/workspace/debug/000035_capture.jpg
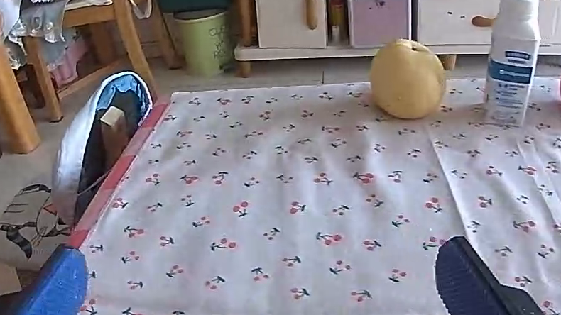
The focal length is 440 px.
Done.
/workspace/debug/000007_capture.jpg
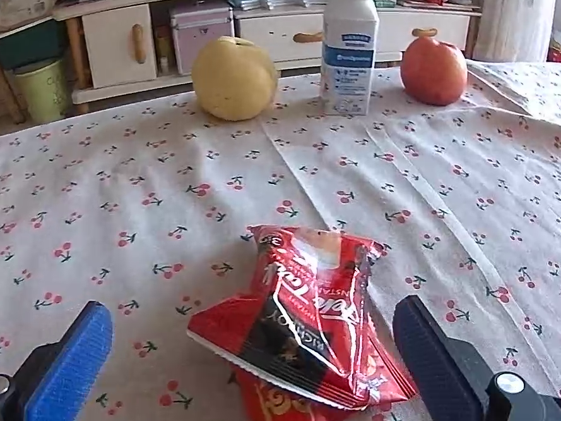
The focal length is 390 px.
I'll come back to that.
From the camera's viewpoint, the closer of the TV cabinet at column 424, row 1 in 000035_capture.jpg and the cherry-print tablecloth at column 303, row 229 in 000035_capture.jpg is the cherry-print tablecloth.
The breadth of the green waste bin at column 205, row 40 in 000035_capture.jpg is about 19cm.
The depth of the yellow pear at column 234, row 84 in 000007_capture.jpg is 33cm.
